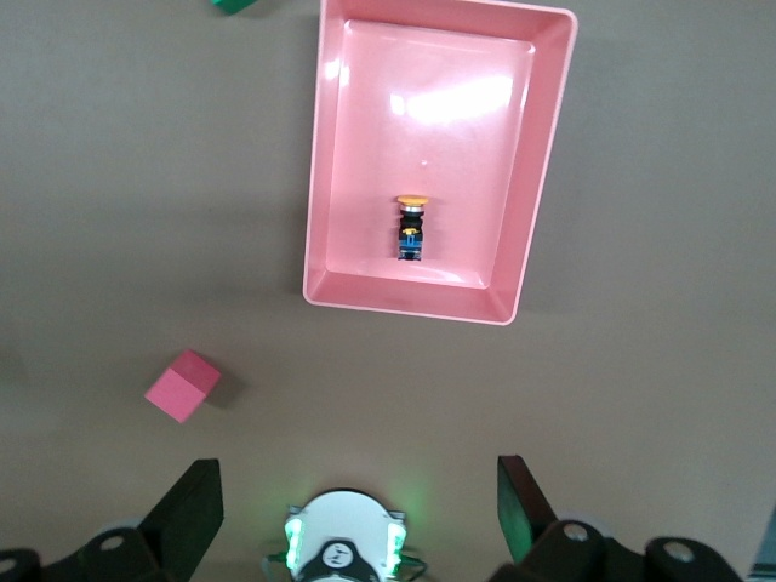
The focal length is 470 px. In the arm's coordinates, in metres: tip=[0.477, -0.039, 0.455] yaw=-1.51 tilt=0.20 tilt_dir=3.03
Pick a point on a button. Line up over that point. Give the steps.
Button: pixel (410, 227)
Spot straight below the gripper: (390, 229)
Gap right in the image: about 0.025 m
Gap up in the image: about 0.010 m
Image right, in the arm's axes = (cos(yaw), sin(yaw)) = (cos(-1.51), sin(-1.51)) = (0.061, -0.998)
Image up, in the arm's axes = (-sin(yaw), cos(yaw)) = (0.998, 0.061)
Move = gap right * image right + gap up * image up = 0.025 * (0.061, -0.998) + 0.010 * (0.998, 0.061) = (0.012, -0.024) m
Goal = tip + move = (0.477, -0.039) + (0.012, -0.024) = (0.489, -0.063) m
Distance to move = sqrt(0.012^2 + (-0.024)^2) = 0.027 m
Lined up to begin with (within 0.02 m)? 0.027 >= 0.02, so no
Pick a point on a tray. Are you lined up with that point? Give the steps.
Tray: pixel (318, 157)
Spot straight below the gripper: (390, 229)
Gap right in the image: about -0.077 m
Gap up in the image: about 0.092 m
Image right, in the arm's axes = (cos(yaw), sin(yaw)) = (cos(-1.51), sin(-1.51)) = (0.061, -0.998)
Image up, in the arm's axes = (-sin(yaw), cos(yaw)) = (0.998, 0.061)
Move = gap right * image right + gap up * image up = -0.077 * (0.061, -0.998) + 0.092 * (0.998, 0.061) = (0.087, 0.082) m
Goal = tip + move = (0.477, -0.039) + (0.087, 0.082) = (0.564, 0.043) m
Distance to move = sqrt(0.087^2 + 0.082^2) = 0.120 m
Lined up (within 0.02 m)? 0.120 >= 0.02, so no
